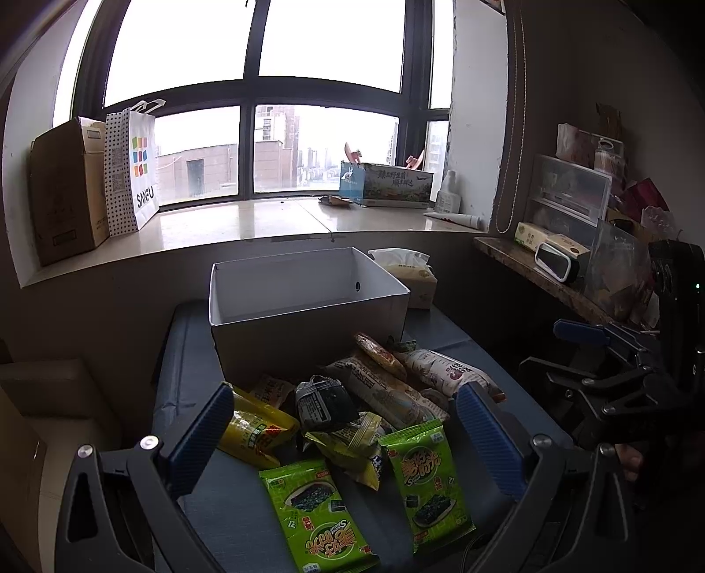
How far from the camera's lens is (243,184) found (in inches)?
37.71

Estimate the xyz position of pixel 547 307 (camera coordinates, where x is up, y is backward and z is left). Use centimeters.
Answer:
(-1.1, -112.4, -103.6)

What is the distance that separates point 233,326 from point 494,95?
3.301 ft

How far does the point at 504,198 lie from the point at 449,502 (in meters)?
0.88

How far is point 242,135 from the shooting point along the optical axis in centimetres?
85.1

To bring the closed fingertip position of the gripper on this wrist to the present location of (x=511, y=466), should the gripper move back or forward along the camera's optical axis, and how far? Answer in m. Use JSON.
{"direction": "back", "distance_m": 0.068}

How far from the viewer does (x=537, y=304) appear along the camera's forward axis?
1.16 m

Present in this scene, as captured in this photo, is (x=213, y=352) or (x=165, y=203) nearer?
(x=213, y=352)

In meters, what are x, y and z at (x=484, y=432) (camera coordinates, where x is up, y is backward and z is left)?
(-0.048, -0.084, -0.051)

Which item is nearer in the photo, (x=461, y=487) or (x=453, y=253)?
(x=461, y=487)

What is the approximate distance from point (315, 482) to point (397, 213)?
0.83m

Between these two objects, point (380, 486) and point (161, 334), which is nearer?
point (380, 486)

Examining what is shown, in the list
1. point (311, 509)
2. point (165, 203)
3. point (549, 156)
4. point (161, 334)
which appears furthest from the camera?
point (165, 203)

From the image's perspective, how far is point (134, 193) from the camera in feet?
1.92

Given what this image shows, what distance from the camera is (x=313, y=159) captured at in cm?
103.7

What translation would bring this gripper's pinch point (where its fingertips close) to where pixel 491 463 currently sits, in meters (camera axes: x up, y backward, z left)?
(-0.021, 0.056, -0.051)

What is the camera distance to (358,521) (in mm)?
220

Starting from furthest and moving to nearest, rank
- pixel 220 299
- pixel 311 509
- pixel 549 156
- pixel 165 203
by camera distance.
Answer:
pixel 165 203 > pixel 549 156 > pixel 220 299 > pixel 311 509

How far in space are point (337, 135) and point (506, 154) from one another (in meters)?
0.70

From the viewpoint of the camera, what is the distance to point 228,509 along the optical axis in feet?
0.69

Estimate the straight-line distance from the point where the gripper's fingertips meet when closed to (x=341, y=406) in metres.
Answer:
0.17

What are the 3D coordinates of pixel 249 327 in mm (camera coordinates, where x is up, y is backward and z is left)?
(-27, -319, 122)

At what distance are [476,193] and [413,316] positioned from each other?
573 millimetres

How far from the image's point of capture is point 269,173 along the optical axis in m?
1.00

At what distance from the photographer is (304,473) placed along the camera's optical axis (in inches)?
9.95

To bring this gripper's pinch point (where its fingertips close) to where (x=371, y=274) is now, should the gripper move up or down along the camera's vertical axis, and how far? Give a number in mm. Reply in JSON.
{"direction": "up", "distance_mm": 93}

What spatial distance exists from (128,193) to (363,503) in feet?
3.02
